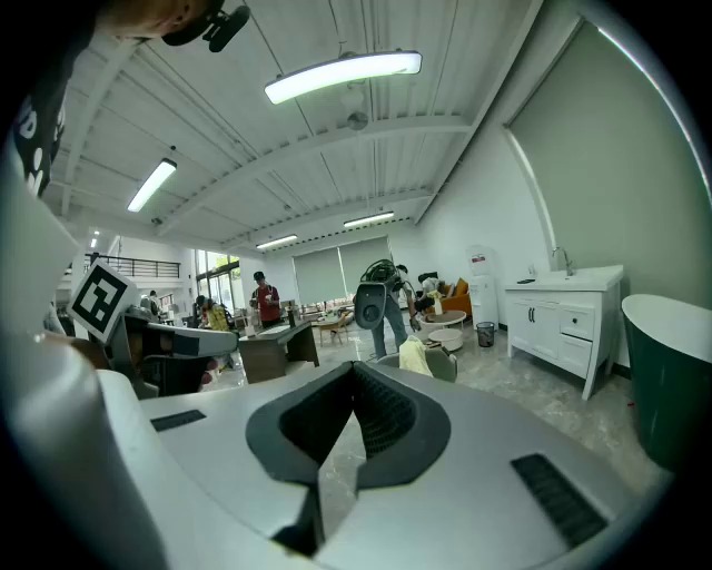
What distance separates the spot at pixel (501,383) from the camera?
100.8 centimeters, roughly.
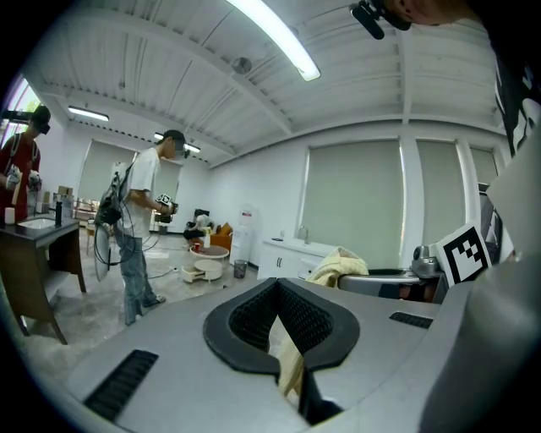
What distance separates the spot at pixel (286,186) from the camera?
228.7 centimeters, roughly.
